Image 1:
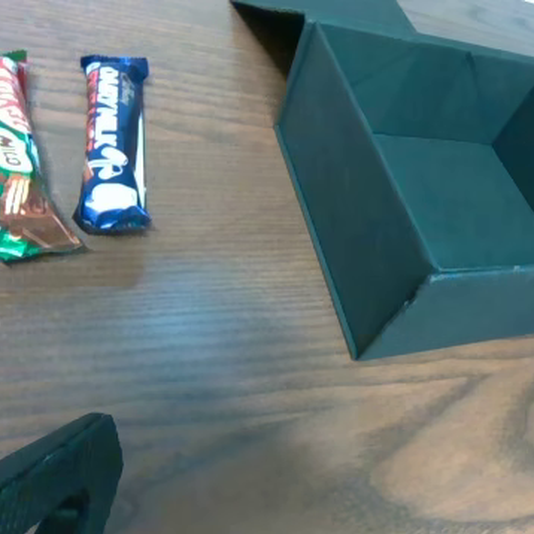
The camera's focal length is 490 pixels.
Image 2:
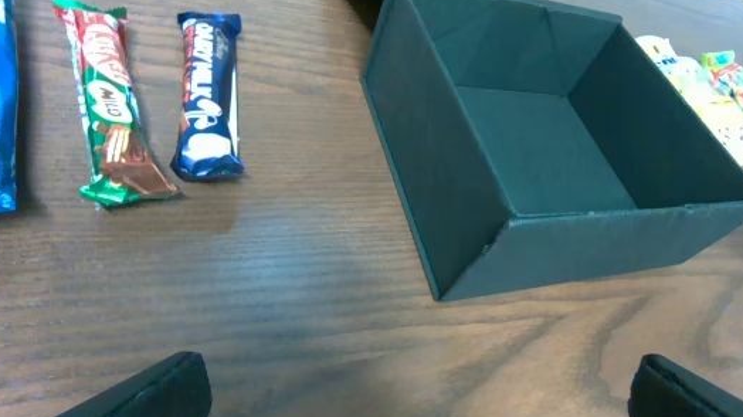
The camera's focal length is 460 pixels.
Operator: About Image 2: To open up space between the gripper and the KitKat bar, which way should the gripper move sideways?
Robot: right
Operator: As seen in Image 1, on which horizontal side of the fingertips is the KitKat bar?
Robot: left
